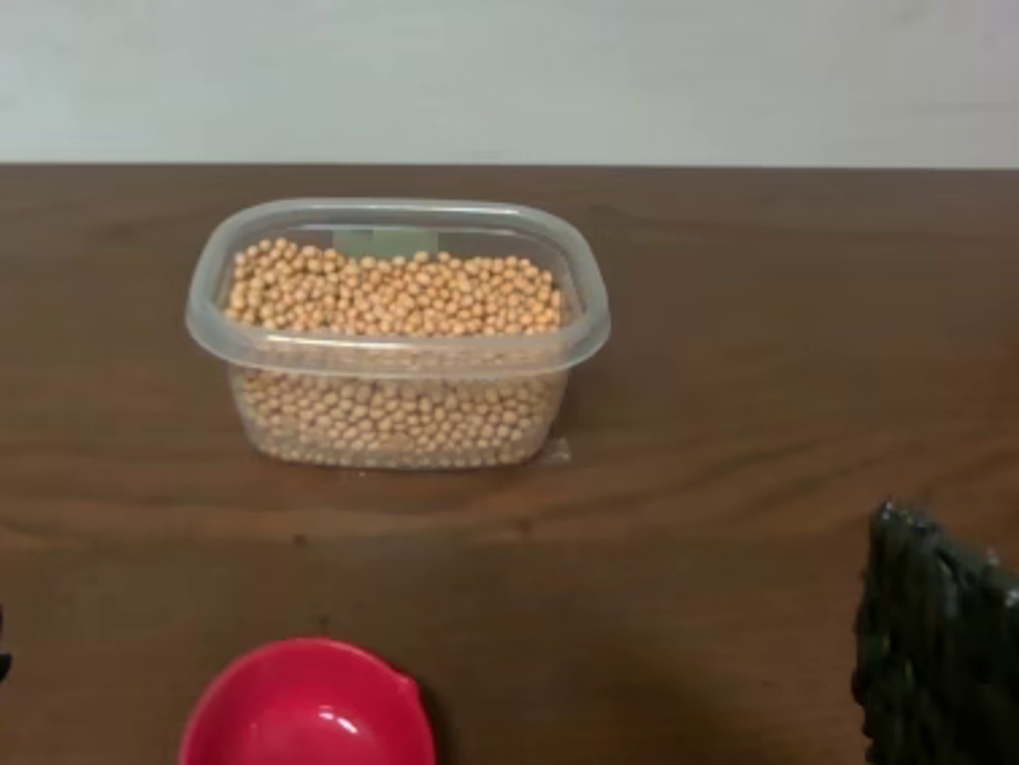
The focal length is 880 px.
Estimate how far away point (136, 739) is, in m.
0.25
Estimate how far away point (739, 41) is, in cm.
58.9
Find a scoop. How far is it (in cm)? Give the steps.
Location: (304, 723)
Opposite edges: (193, 714), (425, 714)
Size in the image = 425 − 193 = 232 px
Real size ≈ 6.0 cm
Depth = focal length × real size ÷ size in the image = 880 × 6.0 ÷ 232 = 22.8 cm
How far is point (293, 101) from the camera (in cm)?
59.0
